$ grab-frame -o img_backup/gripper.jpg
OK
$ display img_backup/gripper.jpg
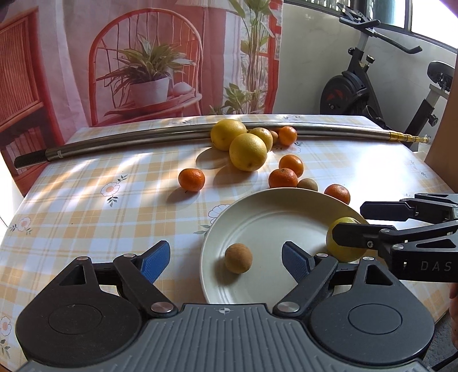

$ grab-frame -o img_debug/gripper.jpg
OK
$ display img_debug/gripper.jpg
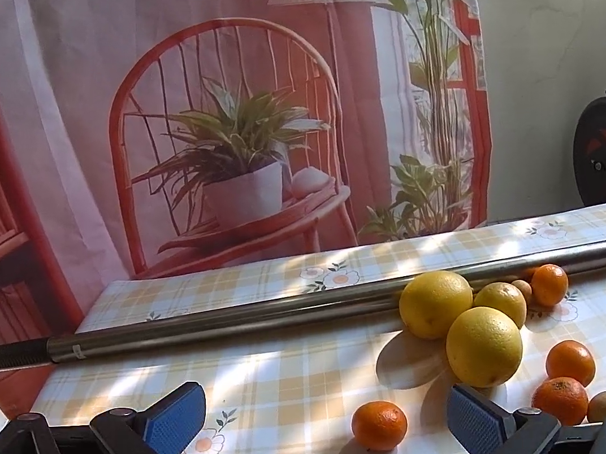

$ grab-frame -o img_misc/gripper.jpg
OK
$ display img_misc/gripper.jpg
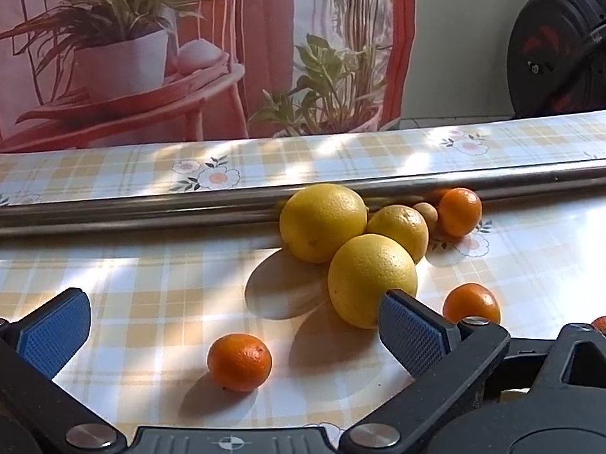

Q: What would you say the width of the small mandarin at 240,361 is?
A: 3.5 cm
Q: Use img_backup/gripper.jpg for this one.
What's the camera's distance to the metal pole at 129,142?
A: 36.1 cm
